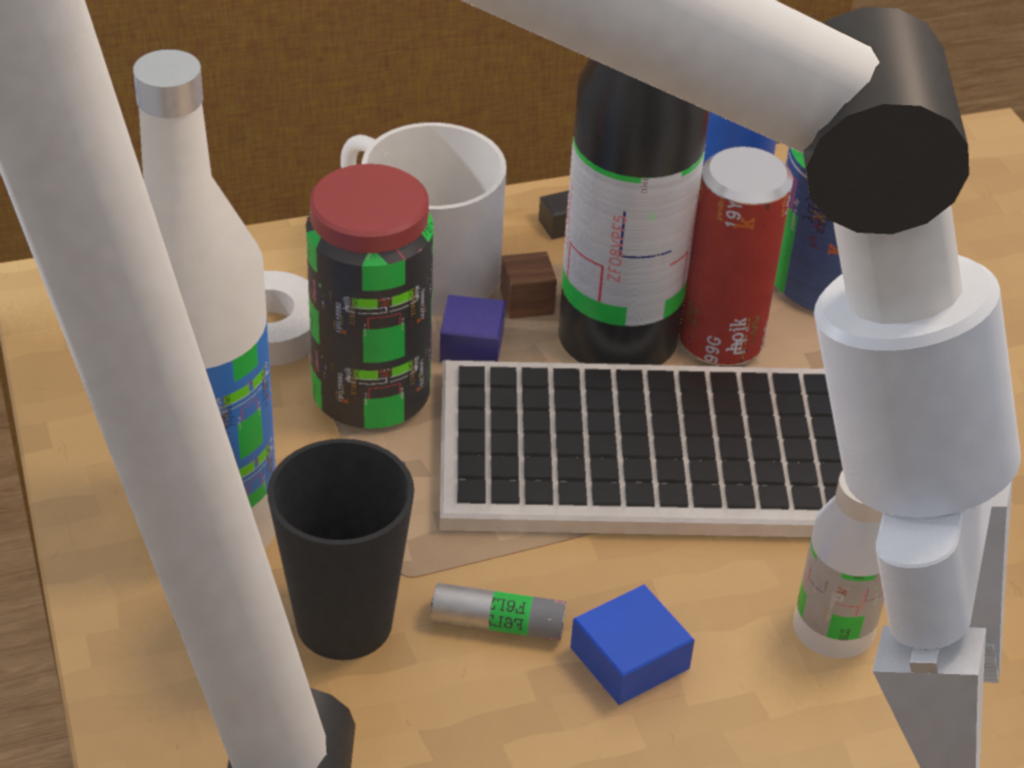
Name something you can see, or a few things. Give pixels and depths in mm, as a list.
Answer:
- battery (498, 611): 998 mm
- jar (370, 295): 1041 mm

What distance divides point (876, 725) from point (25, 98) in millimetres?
592

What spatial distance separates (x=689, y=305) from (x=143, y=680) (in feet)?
1.318

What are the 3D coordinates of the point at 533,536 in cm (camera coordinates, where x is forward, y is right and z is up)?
(106.2, 1.2, -8.6)

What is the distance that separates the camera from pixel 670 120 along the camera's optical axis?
103.8cm

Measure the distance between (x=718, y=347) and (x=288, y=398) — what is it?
263 millimetres

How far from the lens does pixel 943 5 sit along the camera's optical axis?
10.631 feet

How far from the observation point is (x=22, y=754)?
6.681ft

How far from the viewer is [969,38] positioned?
3167 mm

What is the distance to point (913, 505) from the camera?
698mm

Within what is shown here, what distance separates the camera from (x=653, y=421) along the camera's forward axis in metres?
1.110

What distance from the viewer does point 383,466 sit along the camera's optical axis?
967 millimetres

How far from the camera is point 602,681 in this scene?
3.230 feet

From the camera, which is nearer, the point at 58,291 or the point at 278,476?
the point at 58,291

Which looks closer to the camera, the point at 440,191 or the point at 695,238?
the point at 695,238

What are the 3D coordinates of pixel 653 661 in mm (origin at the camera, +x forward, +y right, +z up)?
(970, 73, -142)

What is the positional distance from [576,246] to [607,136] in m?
0.090

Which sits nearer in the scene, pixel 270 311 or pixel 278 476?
pixel 278 476
